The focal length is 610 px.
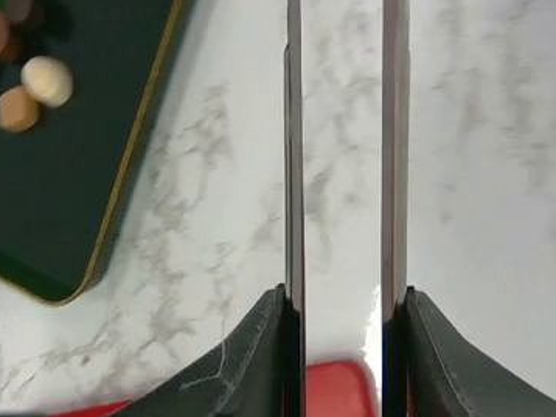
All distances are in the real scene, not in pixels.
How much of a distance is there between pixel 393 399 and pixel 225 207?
0.24 m

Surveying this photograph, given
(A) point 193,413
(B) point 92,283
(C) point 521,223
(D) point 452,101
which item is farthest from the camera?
(B) point 92,283

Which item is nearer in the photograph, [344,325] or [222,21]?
[344,325]

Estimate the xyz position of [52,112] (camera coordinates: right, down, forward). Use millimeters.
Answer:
(-152, -65, 434)

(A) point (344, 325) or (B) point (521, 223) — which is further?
(A) point (344, 325)

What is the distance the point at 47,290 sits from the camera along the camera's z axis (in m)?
0.40

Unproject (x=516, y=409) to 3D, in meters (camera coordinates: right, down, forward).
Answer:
(0.030, 0.026, 0.074)

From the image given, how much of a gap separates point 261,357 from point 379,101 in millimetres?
240

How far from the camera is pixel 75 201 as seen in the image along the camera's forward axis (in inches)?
16.33

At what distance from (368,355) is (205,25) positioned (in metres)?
0.22

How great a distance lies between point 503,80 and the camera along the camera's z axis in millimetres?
290

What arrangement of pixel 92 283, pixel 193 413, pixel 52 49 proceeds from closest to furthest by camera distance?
pixel 193 413 → pixel 92 283 → pixel 52 49

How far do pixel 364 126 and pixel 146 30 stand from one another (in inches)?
6.57

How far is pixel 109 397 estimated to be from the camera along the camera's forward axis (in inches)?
15.16

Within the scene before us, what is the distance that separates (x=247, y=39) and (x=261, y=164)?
76 millimetres

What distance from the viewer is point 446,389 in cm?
8.4

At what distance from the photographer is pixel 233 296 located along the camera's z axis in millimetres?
350

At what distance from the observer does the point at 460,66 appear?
0.991 feet

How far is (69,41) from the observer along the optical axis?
434 mm

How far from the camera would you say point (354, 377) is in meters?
0.30

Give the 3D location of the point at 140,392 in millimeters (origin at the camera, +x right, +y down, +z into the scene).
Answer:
(-82, 111, 375)

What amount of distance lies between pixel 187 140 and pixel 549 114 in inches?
8.25

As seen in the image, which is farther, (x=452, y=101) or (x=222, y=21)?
(x=222, y=21)
